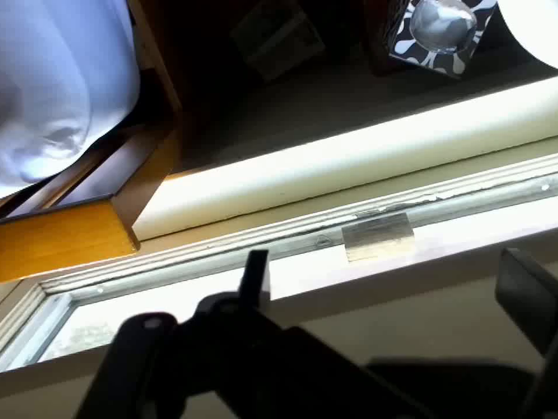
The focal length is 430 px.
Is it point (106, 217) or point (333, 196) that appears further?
point (333, 196)

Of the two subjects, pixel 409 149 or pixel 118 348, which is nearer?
pixel 118 348

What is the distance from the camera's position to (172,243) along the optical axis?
78.1cm

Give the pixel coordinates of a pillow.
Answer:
[30, 87]

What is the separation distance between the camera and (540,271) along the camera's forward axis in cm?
13.1

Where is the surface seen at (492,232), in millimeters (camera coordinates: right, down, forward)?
(344, 37, 668)

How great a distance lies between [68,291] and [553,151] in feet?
2.977

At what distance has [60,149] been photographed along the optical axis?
55.0cm

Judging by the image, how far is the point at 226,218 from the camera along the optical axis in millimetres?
775

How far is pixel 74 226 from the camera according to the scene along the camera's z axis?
1.486 ft

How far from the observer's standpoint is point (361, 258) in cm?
69.0

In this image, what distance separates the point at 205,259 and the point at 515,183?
1.831ft

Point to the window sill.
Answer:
(373, 145)

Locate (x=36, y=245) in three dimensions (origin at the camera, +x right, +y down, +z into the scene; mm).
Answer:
(-256, 39, 469)

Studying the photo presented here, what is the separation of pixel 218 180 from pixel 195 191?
1.86 inches

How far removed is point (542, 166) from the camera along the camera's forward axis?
2.227 feet

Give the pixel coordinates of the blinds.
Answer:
(443, 331)

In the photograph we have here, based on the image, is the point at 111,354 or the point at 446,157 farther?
the point at 446,157

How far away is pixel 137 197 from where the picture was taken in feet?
1.627

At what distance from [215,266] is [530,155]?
0.578m
